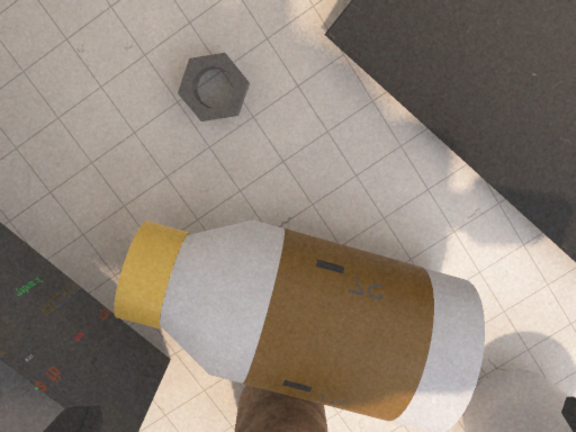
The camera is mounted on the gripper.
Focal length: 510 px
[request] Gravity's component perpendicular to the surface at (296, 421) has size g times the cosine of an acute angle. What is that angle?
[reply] 90°
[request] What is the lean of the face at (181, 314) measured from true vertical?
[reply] 60°
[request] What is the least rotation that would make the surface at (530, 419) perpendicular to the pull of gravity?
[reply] 89°
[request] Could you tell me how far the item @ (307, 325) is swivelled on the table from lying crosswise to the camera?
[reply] 16°
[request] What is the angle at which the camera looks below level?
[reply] 79°
